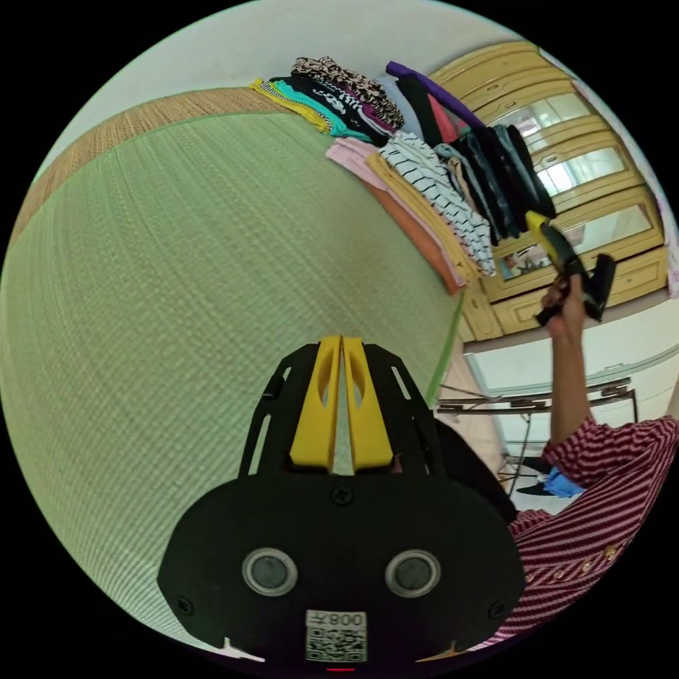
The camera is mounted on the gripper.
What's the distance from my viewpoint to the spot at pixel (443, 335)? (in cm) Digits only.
47.4

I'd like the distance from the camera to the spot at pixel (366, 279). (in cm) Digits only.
34.6

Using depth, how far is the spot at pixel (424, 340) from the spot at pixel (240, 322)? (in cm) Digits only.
36.9

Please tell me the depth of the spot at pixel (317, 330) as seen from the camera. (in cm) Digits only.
27.9

